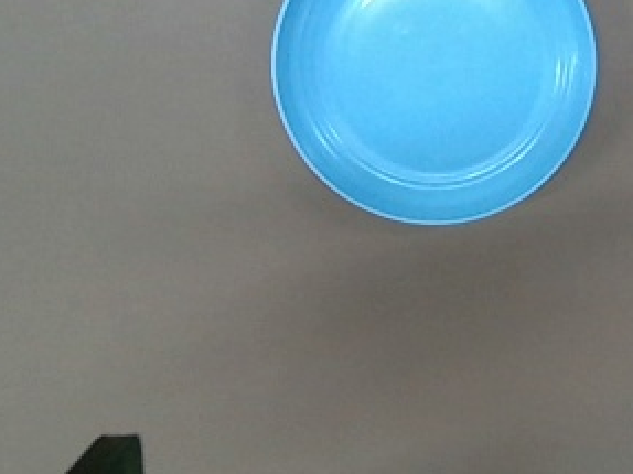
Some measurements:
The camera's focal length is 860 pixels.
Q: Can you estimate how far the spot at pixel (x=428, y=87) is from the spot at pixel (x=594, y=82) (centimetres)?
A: 10.3 cm
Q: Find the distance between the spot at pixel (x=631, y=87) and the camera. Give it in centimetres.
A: 51.5 cm
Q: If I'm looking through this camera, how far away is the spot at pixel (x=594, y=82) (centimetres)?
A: 49.3 cm
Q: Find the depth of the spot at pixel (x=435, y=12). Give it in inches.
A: 20.2 in
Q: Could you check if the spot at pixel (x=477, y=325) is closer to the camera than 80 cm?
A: yes
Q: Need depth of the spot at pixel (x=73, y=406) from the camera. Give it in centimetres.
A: 63.8 cm
